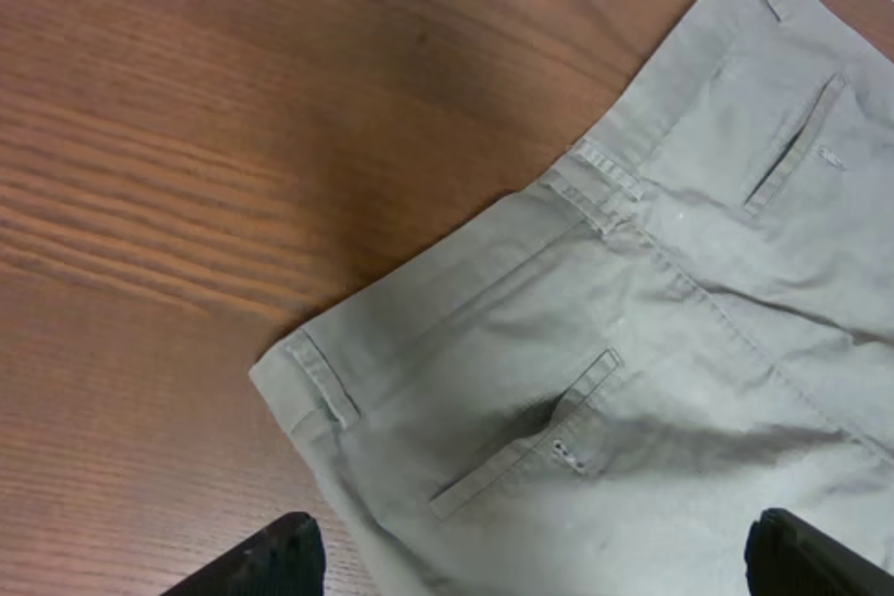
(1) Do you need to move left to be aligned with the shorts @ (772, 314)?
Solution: No
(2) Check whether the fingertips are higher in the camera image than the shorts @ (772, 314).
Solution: No
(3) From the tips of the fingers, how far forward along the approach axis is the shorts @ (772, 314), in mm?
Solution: 285
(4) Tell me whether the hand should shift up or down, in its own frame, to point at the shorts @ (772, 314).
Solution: down
